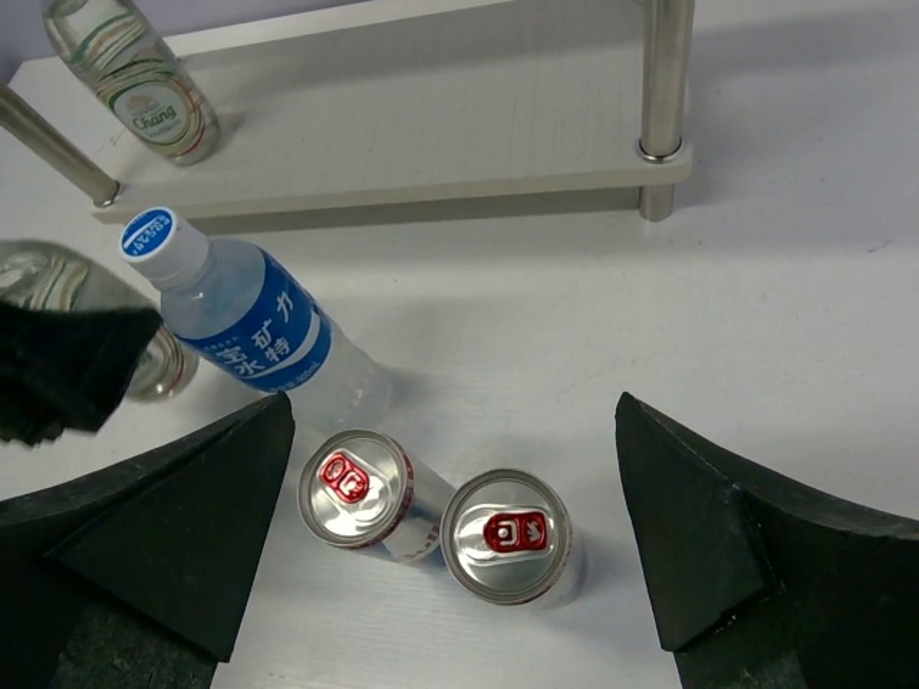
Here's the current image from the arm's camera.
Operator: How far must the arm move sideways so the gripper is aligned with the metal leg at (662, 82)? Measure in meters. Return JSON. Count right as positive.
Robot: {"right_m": 0.112}
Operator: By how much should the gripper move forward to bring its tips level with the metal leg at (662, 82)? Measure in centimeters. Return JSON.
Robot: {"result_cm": 23.7}
